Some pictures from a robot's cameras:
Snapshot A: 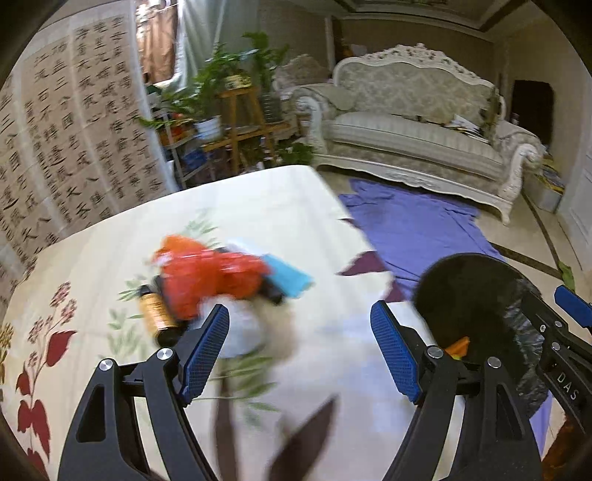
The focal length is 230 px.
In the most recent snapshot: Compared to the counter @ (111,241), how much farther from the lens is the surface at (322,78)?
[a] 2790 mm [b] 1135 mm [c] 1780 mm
a
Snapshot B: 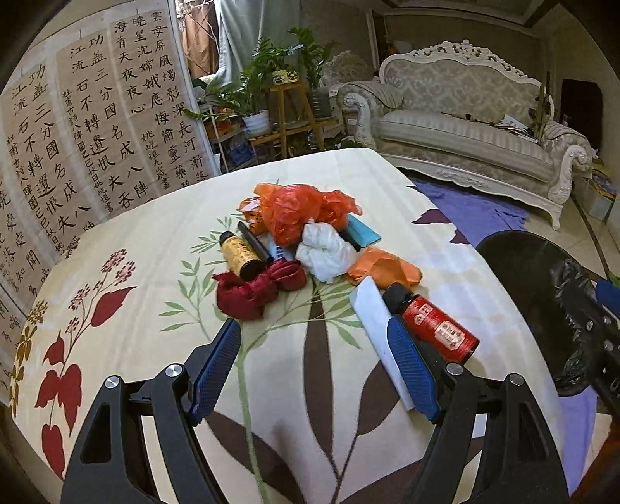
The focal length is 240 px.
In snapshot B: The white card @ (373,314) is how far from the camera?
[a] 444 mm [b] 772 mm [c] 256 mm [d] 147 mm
d
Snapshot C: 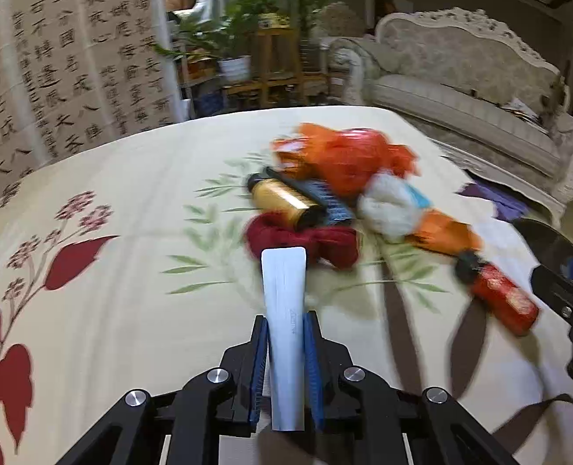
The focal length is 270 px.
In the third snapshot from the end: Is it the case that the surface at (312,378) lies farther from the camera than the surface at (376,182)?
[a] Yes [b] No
b
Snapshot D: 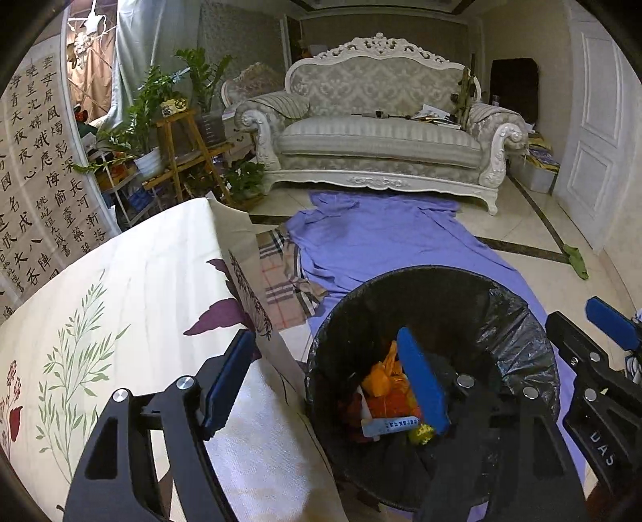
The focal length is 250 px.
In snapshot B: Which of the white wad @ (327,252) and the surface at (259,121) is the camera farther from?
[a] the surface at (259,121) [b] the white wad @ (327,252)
a
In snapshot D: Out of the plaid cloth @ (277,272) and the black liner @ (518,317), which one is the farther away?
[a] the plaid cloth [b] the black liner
a
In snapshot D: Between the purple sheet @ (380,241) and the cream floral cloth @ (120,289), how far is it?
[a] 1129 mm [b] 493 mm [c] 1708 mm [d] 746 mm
a
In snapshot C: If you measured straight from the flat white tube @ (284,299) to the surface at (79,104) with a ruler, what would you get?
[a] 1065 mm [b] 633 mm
a
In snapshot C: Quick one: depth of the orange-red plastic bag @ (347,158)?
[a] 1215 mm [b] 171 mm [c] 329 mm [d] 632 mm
b
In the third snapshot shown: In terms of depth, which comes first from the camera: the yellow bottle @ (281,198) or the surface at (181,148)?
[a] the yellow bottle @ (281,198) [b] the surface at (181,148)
a
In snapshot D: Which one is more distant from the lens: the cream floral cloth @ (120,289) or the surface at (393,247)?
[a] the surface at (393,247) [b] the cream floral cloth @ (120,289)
a
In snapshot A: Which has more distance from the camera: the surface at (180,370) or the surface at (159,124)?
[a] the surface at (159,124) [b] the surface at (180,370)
a
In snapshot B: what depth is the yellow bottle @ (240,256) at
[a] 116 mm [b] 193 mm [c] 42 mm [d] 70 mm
b
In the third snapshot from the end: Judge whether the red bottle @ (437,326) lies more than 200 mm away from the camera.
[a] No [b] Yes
a
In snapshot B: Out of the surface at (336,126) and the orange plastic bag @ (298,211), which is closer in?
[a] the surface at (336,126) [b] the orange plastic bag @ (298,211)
b
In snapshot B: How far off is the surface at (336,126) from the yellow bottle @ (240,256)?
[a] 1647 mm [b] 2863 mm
b
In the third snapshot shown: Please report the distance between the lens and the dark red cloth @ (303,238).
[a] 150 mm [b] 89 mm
a
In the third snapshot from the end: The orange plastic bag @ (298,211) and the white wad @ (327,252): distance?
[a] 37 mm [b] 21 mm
a
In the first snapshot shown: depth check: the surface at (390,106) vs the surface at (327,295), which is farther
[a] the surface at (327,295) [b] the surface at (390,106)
b
